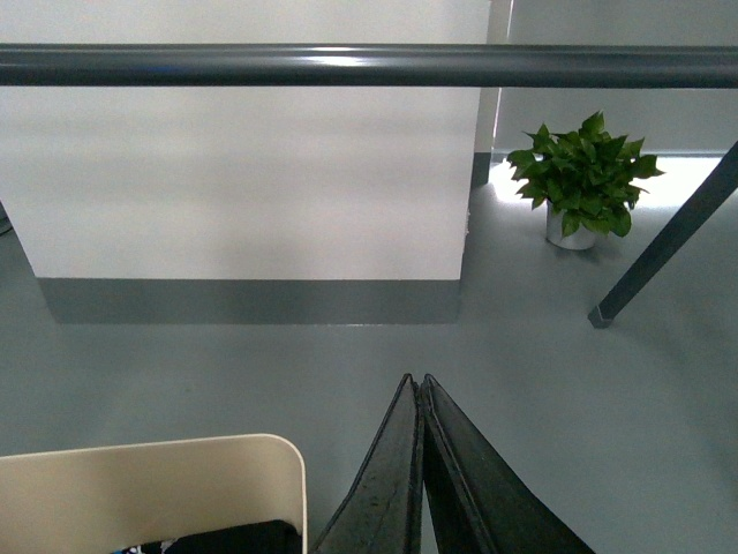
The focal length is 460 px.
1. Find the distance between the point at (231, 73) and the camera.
13.1 inches
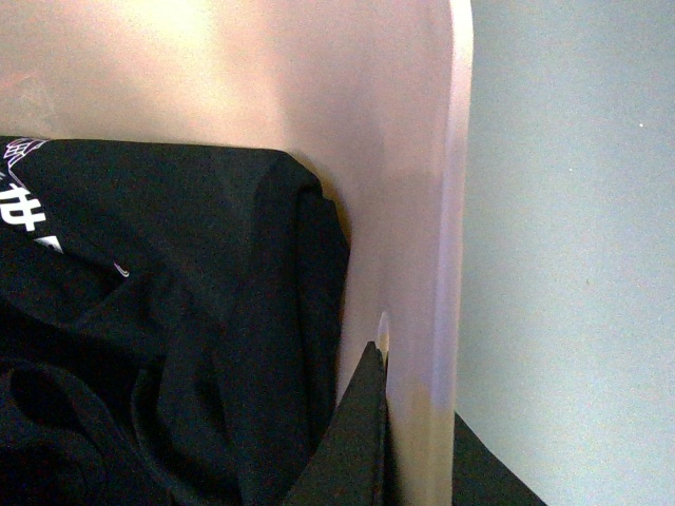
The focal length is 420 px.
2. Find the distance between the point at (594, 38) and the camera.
14.7 inches
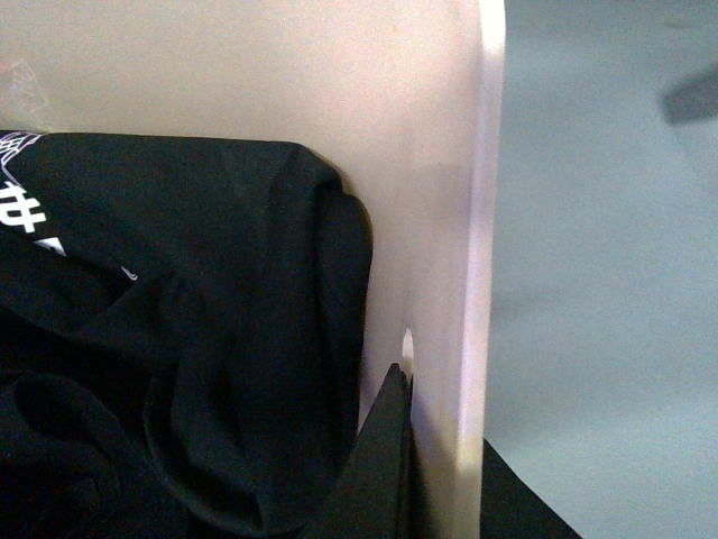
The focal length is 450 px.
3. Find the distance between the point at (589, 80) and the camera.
14.3 inches
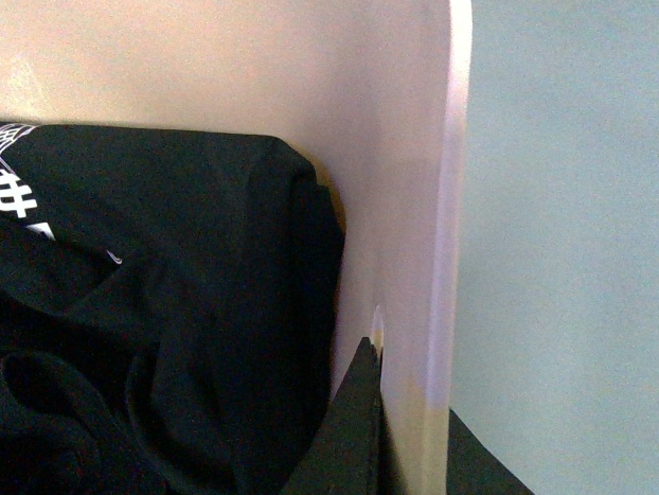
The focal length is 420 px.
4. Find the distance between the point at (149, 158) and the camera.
8.2 inches
